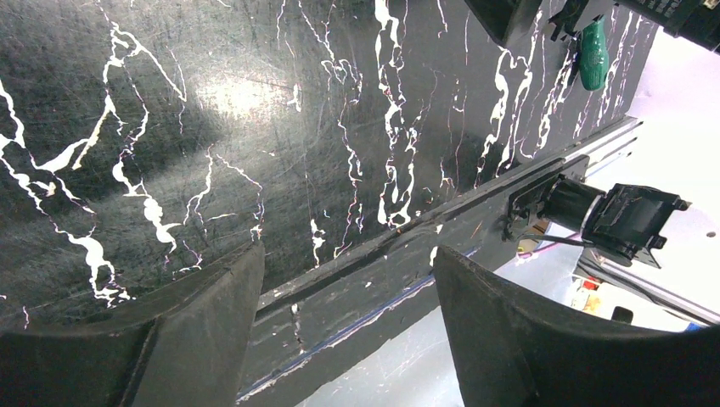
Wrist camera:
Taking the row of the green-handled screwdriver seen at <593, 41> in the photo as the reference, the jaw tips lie below it.
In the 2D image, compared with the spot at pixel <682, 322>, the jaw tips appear higher.
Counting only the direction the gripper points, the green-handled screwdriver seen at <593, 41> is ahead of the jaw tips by 11.9 inches.
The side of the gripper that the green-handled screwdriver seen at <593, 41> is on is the right.
